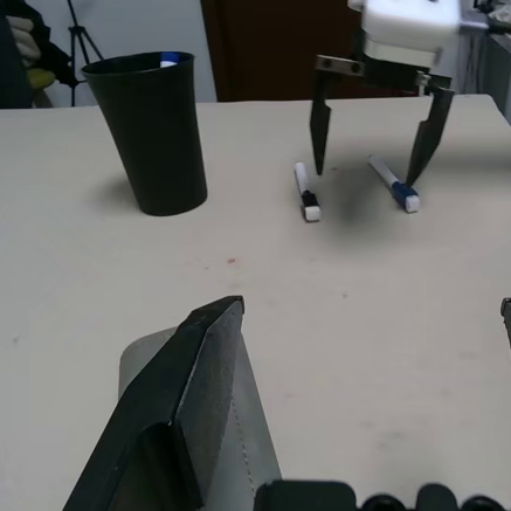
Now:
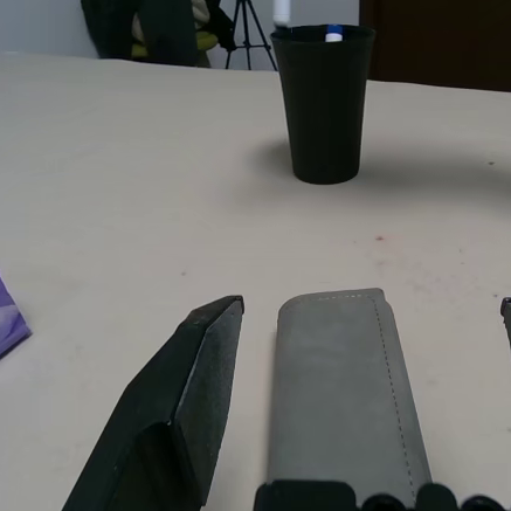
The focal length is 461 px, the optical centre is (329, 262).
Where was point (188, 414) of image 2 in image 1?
on the gripper
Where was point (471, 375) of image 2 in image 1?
[328, 378]
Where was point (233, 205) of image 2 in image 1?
[72, 252]
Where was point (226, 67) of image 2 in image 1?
[70, 104]
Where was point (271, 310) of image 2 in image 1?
[121, 357]
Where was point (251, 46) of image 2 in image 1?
hidden
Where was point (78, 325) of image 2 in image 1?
out of view
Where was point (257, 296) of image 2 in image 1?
[104, 345]
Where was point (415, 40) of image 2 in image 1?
[266, 58]
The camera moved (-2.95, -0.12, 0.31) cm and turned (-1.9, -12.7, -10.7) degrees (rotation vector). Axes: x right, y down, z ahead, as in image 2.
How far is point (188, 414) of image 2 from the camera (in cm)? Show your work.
Match in image 1: it moves with the camera, so can't triangulate
Estimated depth ~ 8.4 cm
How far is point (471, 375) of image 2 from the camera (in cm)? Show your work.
Match in image 1: (328, 378)
Lens distortion: small
With the camera's turn undone = (328, 378) rotated by (1.9, 12.7, 10.7) degrees = (410, 371)
Parallax in x = 410 - 471 = -61 px
Pixels from centre = 410 - 329 = 81 px
Depth = (focal length * move right - pixels from centre * move ahead) / parallax = (461 * (-2.95) - 81 * 0.31) / (-61) = (-1359.95 - 25.11) / (-61) = -1385.06 / (-61) = 22.7 cm
